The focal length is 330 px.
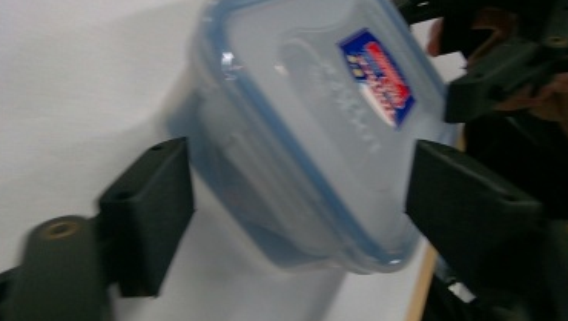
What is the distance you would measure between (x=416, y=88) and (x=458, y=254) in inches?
3.38

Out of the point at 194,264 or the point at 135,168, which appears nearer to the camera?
the point at 135,168

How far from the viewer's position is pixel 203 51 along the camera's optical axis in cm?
8.3

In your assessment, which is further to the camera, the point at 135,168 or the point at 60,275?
the point at 135,168

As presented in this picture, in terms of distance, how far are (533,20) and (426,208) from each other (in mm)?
128

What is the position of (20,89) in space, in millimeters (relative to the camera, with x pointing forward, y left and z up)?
(95, 76, 20)

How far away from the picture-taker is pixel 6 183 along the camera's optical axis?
84 mm

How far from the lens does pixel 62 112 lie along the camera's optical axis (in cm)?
9.9

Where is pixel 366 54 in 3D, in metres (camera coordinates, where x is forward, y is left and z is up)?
(0.127, -0.031, 0.040)

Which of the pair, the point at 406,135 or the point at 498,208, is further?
the point at 406,135

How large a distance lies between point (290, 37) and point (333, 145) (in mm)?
35

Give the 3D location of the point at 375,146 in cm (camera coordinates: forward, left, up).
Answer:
(11.1, -3.0, 0.5)

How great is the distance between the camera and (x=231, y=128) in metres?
0.090

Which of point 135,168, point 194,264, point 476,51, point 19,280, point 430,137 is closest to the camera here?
point 19,280

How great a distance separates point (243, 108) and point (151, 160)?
2.6 cm

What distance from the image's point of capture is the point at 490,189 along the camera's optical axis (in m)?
0.071

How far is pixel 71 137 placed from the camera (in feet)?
0.323

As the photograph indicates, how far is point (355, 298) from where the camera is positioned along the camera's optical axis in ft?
0.483

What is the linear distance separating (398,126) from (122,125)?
97mm

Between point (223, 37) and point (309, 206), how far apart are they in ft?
0.162

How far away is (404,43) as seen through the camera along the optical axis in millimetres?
152

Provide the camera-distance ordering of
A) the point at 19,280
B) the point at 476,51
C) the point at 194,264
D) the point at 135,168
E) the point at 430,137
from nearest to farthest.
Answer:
the point at 19,280, the point at 135,168, the point at 194,264, the point at 430,137, the point at 476,51

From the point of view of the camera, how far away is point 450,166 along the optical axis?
0.082 meters
